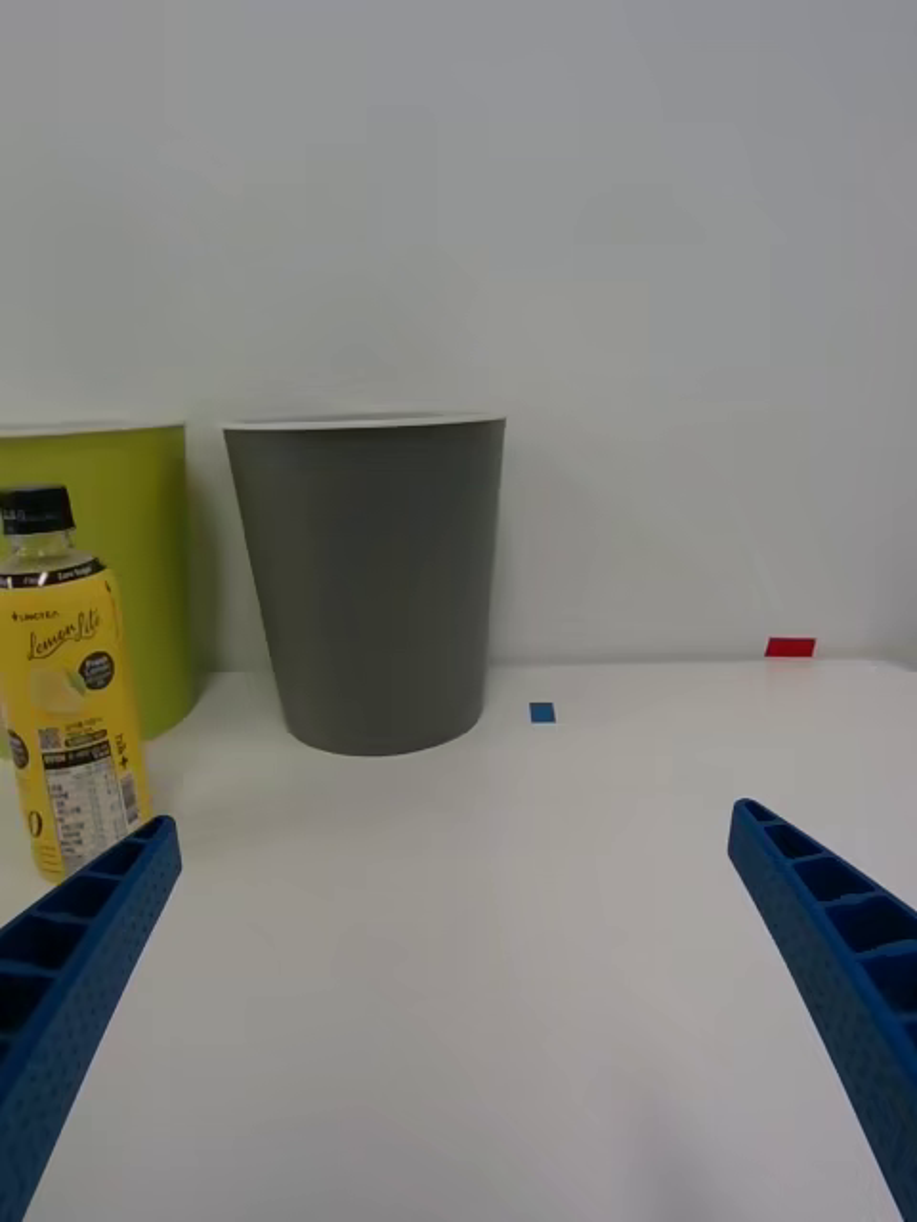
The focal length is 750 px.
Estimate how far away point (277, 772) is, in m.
0.513
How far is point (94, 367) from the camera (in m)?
0.614
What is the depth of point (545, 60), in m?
0.541
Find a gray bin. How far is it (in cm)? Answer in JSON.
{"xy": [371, 583], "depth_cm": 48.4}
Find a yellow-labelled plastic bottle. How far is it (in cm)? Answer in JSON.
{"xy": [63, 690], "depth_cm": 36.6}
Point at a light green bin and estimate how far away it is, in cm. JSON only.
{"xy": [136, 571], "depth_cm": 51.8}
